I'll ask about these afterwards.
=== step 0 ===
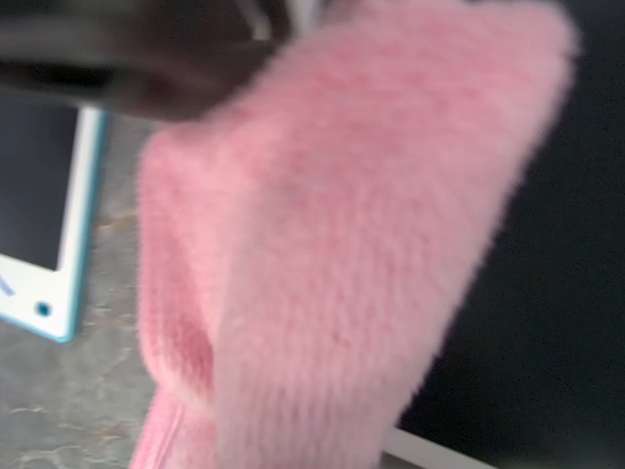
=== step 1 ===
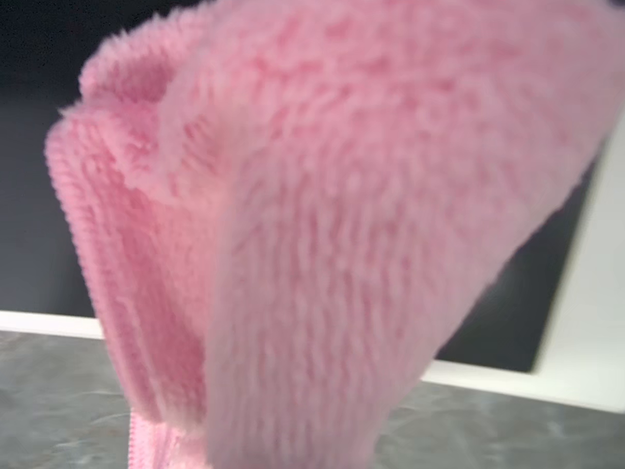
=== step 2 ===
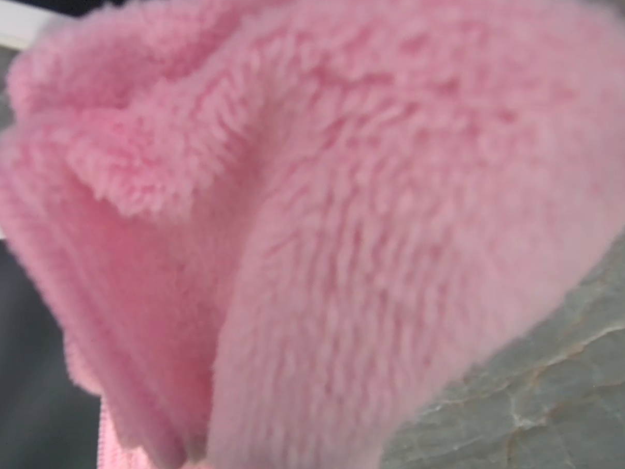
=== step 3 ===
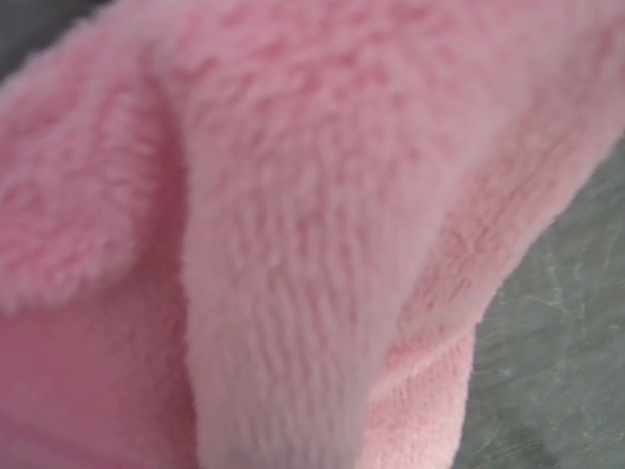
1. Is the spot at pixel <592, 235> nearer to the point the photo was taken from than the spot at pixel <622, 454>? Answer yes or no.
Yes
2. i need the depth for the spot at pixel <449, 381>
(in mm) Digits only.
103
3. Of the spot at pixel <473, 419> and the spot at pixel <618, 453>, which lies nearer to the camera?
spot at pixel <473, 419>
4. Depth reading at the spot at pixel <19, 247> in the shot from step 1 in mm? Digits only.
102
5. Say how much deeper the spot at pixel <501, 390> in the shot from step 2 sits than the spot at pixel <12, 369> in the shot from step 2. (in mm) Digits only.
28
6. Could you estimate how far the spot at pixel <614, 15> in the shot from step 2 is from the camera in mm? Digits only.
82
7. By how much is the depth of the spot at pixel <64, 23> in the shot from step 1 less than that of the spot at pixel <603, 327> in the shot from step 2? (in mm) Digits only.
37
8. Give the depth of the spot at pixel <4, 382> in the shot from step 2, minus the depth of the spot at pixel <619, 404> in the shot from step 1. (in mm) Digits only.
-21
